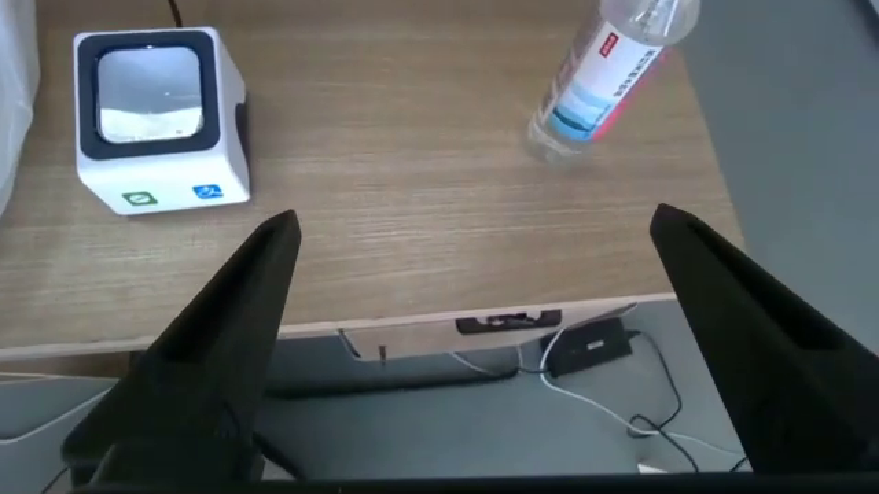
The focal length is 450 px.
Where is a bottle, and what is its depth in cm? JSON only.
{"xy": [639, 26], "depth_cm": 25.4}
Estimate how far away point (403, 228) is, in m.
0.376
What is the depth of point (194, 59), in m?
0.321
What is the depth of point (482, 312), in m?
0.367
